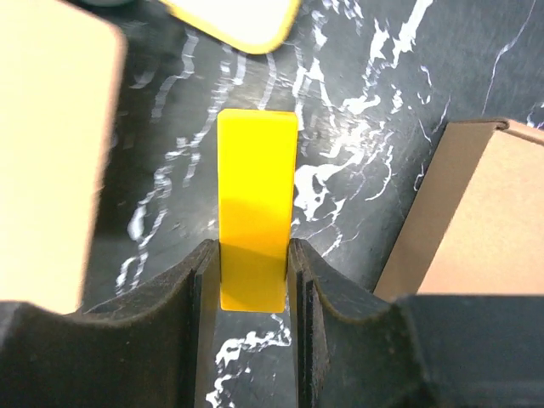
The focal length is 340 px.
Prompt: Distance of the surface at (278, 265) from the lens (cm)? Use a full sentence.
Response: The z-distance from the camera to the surface at (278, 265) is 13.9cm.

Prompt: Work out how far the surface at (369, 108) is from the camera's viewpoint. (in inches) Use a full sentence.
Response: Relative to the camera, the surface at (369, 108) sits at a depth of 8.7in.

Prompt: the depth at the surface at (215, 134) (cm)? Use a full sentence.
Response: The surface at (215, 134) appears at a camera distance of 23.0cm.

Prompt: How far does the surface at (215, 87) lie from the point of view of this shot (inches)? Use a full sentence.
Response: Along the camera's viewing axis, the surface at (215, 87) is 8.8in out.

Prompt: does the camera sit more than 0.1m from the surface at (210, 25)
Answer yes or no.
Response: Yes.

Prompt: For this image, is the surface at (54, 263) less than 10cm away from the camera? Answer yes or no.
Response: No.

